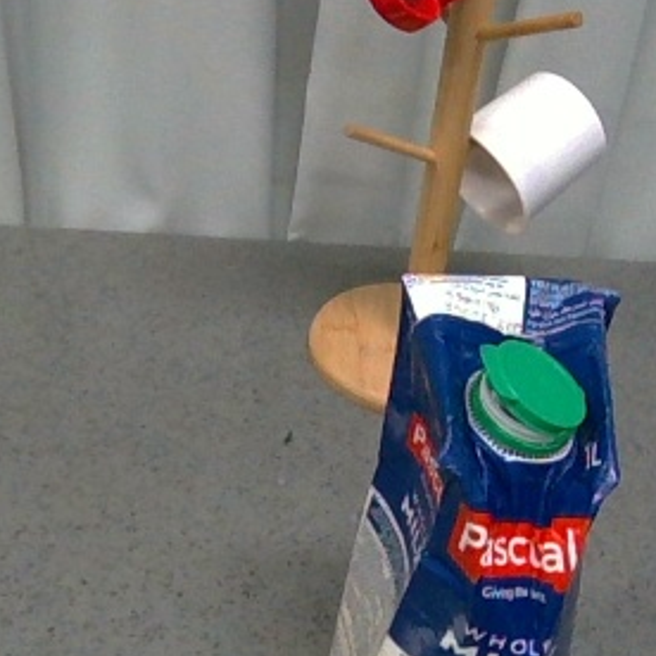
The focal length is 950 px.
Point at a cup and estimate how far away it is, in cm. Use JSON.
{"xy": [535, 136], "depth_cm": 51.0}
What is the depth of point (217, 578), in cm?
44.2
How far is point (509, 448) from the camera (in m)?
0.255
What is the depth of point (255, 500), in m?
0.487
